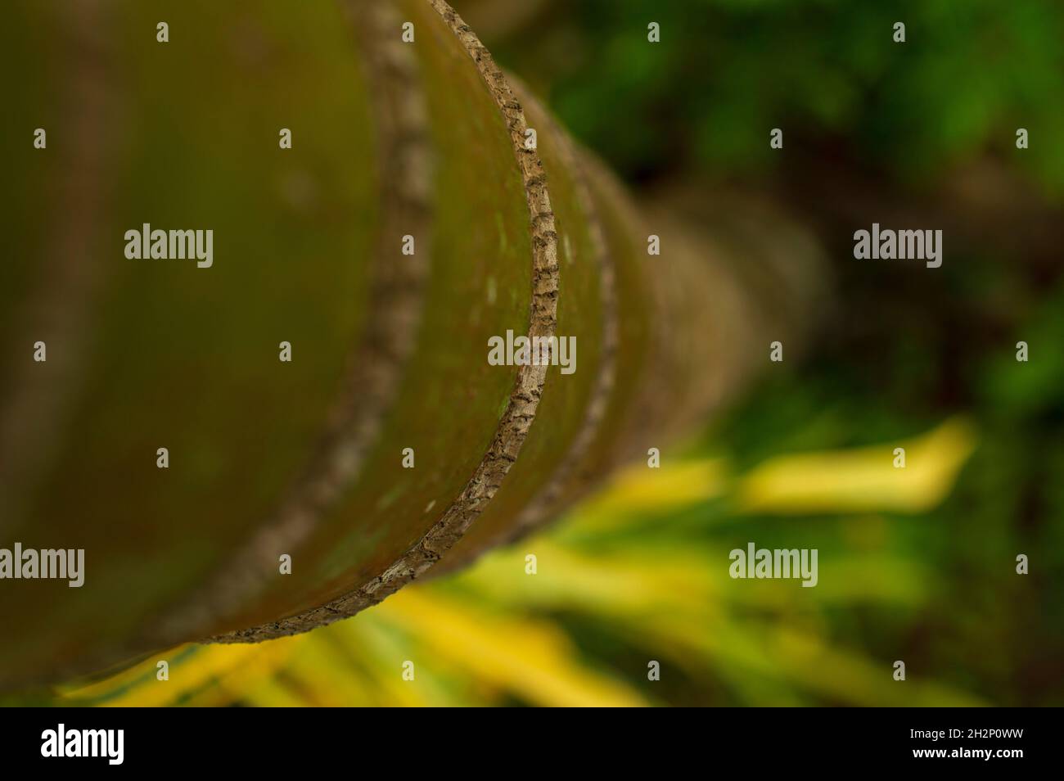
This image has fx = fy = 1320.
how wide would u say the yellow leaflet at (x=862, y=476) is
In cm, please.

Just about 4.0 centimeters.

